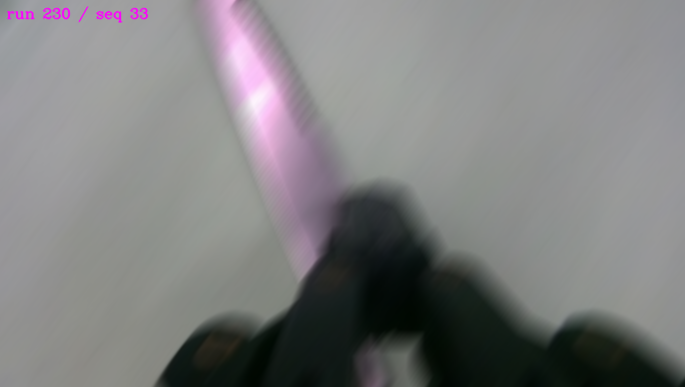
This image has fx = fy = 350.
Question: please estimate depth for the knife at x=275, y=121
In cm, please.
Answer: About 11.6 centimeters

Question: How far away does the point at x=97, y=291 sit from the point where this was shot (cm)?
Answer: About 10.8 centimeters

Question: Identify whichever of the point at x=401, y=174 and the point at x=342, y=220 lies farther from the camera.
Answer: The point at x=401, y=174

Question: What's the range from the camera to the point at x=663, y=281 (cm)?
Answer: About 11.9 centimeters

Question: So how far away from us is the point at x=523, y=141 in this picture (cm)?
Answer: About 12.1 centimeters

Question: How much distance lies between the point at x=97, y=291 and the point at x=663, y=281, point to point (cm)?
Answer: About 18.5 centimeters

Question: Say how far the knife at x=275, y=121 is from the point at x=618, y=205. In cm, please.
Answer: About 12.1 centimeters

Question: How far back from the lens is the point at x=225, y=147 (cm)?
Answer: About 11.5 centimeters

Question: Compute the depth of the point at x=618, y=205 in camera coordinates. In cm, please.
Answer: About 12.1 centimeters

